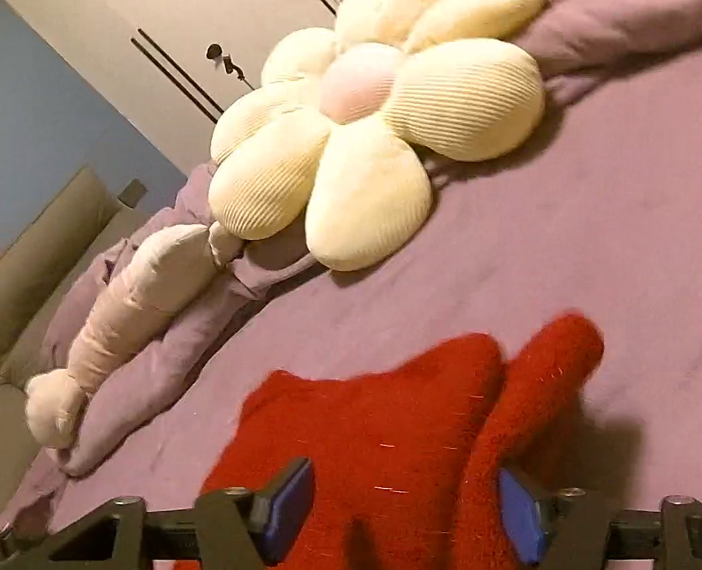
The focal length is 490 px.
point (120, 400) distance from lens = 761 mm
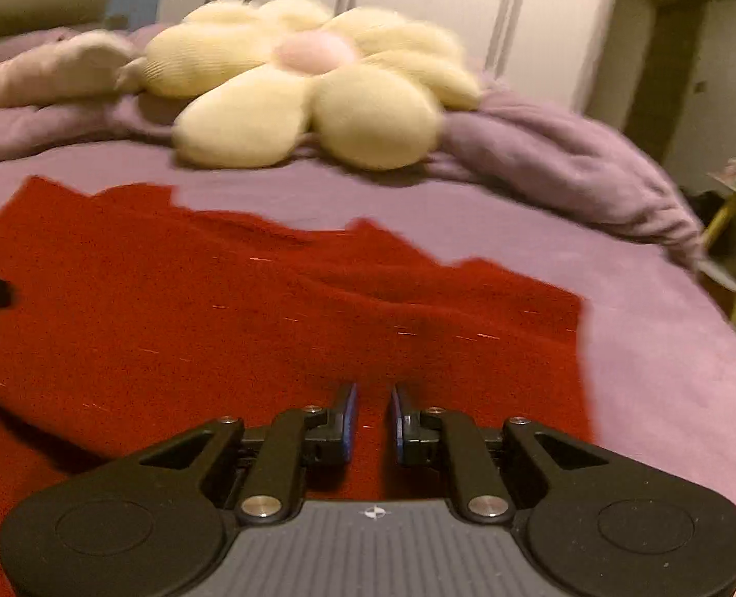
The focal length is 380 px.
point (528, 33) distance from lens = 1411 mm
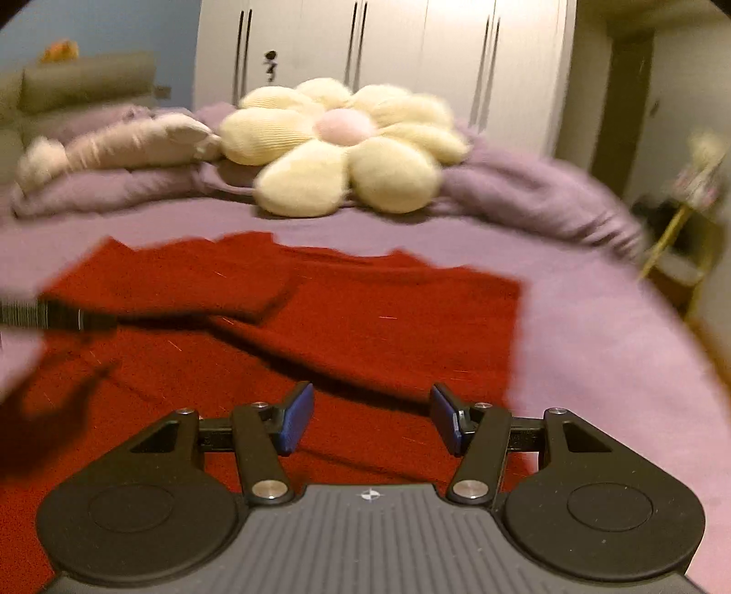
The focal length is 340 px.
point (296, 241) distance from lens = 486 mm
